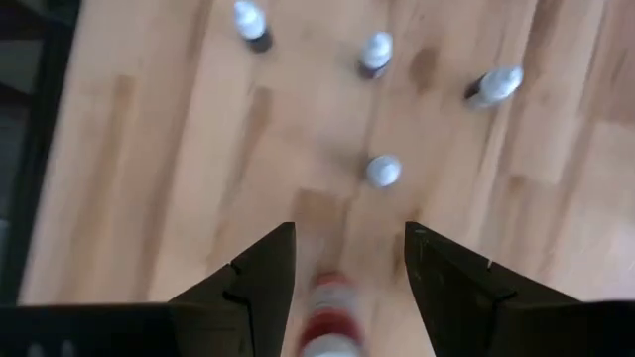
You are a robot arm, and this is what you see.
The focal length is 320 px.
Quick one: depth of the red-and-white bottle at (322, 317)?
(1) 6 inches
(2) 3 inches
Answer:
1
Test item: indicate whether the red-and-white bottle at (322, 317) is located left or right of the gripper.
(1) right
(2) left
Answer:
2
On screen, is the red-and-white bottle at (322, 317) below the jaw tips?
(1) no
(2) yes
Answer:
2
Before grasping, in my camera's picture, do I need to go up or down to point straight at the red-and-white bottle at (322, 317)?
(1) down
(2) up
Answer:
1
